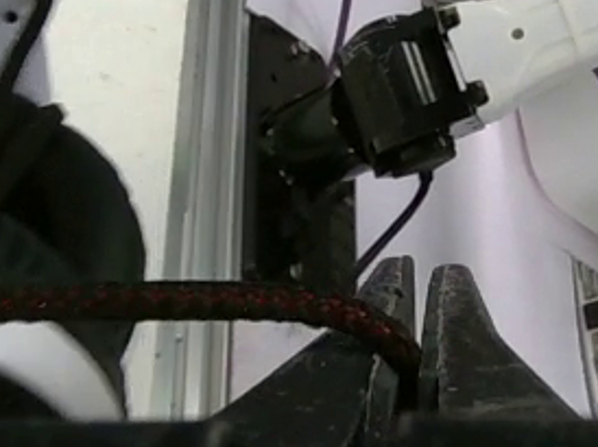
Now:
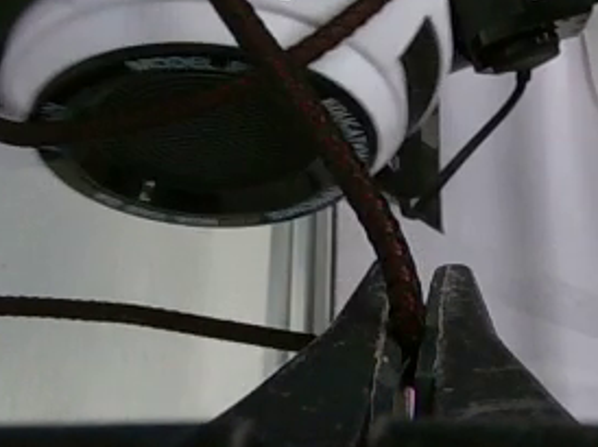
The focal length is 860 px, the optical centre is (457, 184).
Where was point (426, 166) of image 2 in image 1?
[340, 260]
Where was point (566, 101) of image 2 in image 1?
[502, 184]
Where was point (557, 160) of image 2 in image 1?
[492, 246]
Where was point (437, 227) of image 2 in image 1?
hidden
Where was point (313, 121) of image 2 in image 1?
moved
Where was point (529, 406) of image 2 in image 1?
on the gripper
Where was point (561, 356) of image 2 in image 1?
out of view
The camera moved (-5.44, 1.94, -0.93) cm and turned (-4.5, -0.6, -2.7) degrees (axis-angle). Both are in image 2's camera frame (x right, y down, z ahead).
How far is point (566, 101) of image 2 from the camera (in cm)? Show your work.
Same point in image 1: (502, 184)
Lens distortion: small
Without the rotation = (502, 184) rotated by (4.5, 0.6, 2.7) degrees = (513, 119)
Disparity in x = 513 - 566 = -53 px
Pixels from centre = 513 - 457 = 56 px
Depth = (focal length * move right - pixels from centre * move ahead) / disparity = (860 * (-5.44) - 56 * (-0.93)) / (-53) = (-4678.4 - (-52.08)) / (-53) = -4626.32 / (-53) = 87.3 cm
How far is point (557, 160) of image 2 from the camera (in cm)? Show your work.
Same point in image 1: (492, 246)
Lens distortion: small
Without the rotation = (492, 246) rotated by (4.5, 0.6, 2.7) degrees = (500, 180)
Disparity in x = 500 - 557 = -57 px
Pixels from centre = 500 - 457 = 43 px
Depth = (focal length * move right - pixels from centre * move ahead) / disparity = (860 * (-5.44) - 43 * (-0.93)) / (-57) = (-4678.4 - (-39.99)) / (-57) = -4638.41 / (-57) = 81.4 cm
